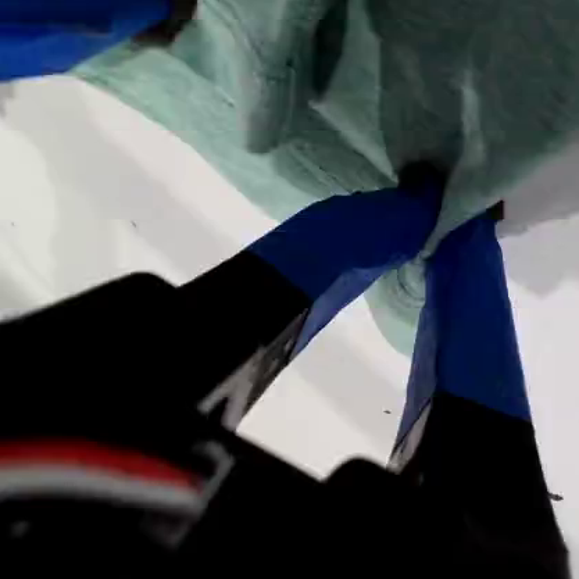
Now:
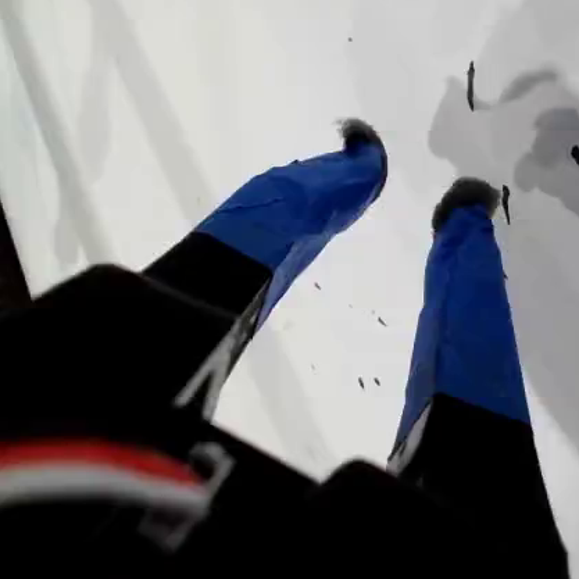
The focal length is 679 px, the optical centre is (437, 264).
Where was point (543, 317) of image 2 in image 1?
out of view
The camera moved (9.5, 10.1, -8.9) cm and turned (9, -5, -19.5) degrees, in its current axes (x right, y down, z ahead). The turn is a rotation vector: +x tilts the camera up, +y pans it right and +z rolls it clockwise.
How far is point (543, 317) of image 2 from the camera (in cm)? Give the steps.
Match in image 1: out of view, so can't triangulate
Depth ≈ 18.3 cm
